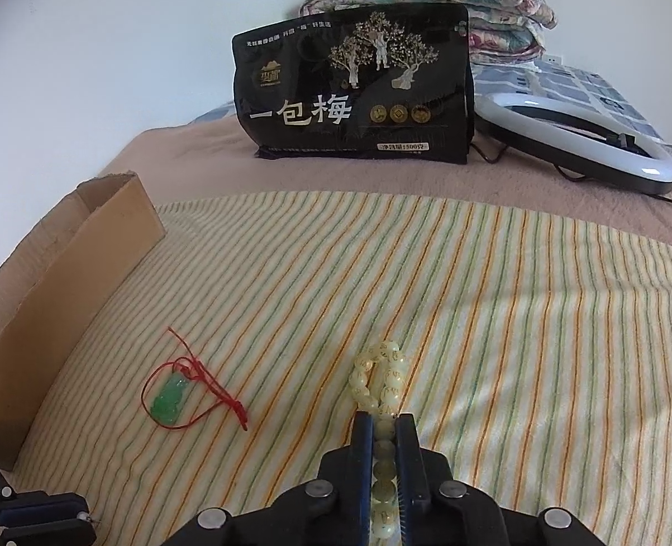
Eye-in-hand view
Prompt: I'm wondering how far the spot at pixel (x=446, y=64) is from the spot at pixel (x=587, y=523).
[A] 31.0 centimetres [B] 53.2 centimetres [C] 91.5 centimetres [D] 157.1 centimetres
Response: A

Prompt: How far back from the lens is the spot at pixel (x=627, y=255)?
[A] 16.7 centimetres [B] 29.3 centimetres [C] 51.5 centimetres
Response: A

Prompt: How far from the camera would you say the spot at pixel (x=411, y=292) is?
[A] 30.0 centimetres [B] 51.2 centimetres [C] 17.6 centimetres
Response: C

Prompt: For this image, determine the depth of the spot at pixel (x=644, y=318).
[A] 13.1 centimetres [B] 41.2 centimetres [C] 23.2 centimetres [D] 7.4 centimetres
Response: A

Prompt: How far from the camera would you say the spot at pixel (x=314, y=185) is?
[A] 69.0 centimetres [B] 44.8 centimetres [C] 29.1 centimetres
Response: C

Prompt: Where along the depth axis is the spot at pixel (x=446, y=64), counting from the camera?
[A] 11.1 centimetres [B] 7.6 centimetres [C] 16.2 centimetres [D] 23.5 centimetres
Response: D

Prompt: Which one's further back, the spot at pixel (x=587, y=523) or the spot at pixel (x=111, y=224)?
[A] the spot at pixel (x=111, y=224) [B] the spot at pixel (x=587, y=523)
Response: A

